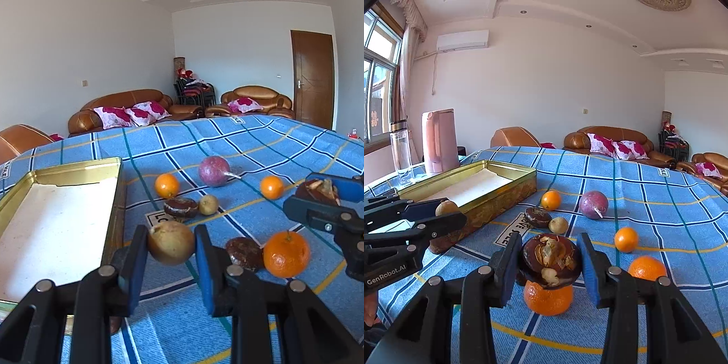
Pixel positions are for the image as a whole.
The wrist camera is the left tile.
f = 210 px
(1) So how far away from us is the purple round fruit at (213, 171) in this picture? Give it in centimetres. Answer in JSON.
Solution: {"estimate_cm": 31.2}
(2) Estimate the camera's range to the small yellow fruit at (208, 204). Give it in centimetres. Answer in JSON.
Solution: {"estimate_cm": 25.8}
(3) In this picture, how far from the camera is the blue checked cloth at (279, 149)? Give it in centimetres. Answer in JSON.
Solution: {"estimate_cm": 43.7}
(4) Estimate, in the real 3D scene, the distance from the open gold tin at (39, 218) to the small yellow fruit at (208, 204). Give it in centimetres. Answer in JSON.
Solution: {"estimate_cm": 25.1}
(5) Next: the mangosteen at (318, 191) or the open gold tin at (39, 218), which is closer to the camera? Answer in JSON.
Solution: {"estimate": "mangosteen"}
